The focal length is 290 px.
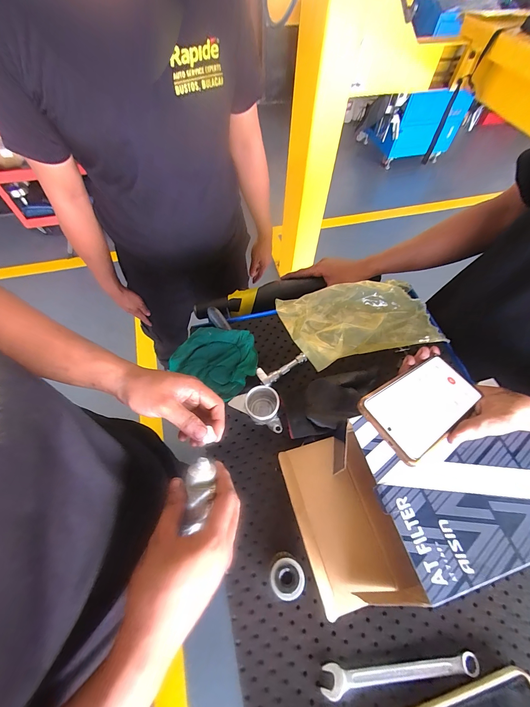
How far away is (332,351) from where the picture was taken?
476mm

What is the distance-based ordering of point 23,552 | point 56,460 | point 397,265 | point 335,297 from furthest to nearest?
point 397,265
point 335,297
point 56,460
point 23,552

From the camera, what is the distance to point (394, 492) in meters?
0.329

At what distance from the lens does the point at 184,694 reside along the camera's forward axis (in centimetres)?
113.6

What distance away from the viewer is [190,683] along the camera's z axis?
1222 millimetres

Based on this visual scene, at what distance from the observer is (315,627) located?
0.336m

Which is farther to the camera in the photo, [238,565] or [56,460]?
[238,565]

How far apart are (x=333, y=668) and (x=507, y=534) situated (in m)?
0.243

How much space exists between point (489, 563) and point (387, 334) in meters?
0.340

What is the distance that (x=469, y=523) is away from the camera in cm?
31.6

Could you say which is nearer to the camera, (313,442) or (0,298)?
(0,298)

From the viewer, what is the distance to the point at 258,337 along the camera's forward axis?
0.537m

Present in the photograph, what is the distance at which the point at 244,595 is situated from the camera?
35.0 centimetres

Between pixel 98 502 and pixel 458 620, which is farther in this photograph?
pixel 458 620

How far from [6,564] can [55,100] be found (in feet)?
2.489

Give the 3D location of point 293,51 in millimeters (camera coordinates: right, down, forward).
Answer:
(79, -836, 791)

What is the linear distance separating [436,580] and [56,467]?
37.9 centimetres

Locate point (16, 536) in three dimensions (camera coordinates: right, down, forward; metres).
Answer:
(-0.170, 0.125, 0.196)

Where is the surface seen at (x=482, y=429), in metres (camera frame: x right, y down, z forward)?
(0.230, 0.080, 0.302)

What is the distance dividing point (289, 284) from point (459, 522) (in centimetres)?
48.8

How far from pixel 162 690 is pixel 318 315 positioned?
1600mm

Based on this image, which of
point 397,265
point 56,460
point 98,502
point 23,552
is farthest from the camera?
point 397,265

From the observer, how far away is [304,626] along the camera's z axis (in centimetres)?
33.7
